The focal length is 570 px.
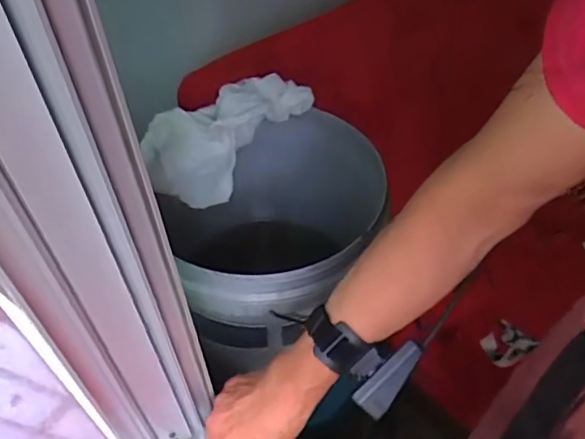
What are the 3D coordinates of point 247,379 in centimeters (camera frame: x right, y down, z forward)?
(-4.0, 14.2, 49.1)

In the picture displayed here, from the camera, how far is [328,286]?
58.3cm

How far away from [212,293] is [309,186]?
28.3 cm

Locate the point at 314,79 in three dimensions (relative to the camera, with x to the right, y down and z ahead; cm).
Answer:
(5.4, -34.9, 149.1)

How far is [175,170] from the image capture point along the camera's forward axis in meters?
0.696

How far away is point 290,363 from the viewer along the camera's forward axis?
1.521 ft

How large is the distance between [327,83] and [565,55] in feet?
4.165

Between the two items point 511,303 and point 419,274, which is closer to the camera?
point 419,274

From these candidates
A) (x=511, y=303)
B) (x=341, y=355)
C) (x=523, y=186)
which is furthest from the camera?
(x=511, y=303)

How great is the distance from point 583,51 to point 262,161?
0.526 metres

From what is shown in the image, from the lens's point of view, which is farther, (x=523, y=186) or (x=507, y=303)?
(x=507, y=303)

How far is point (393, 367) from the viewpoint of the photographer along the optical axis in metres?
0.448

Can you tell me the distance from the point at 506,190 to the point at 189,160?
0.429 m

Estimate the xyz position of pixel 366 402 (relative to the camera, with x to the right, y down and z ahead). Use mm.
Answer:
(59, 146, 444)

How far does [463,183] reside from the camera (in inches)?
15.07

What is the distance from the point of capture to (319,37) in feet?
4.598

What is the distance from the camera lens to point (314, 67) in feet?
4.794

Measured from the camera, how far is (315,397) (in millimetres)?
448

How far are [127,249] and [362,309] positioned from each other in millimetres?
176

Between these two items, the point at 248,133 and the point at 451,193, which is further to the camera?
the point at 248,133

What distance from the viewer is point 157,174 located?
690 mm

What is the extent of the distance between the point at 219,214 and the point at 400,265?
17.35 inches

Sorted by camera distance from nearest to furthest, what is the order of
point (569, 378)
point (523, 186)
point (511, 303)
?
point (523, 186), point (569, 378), point (511, 303)
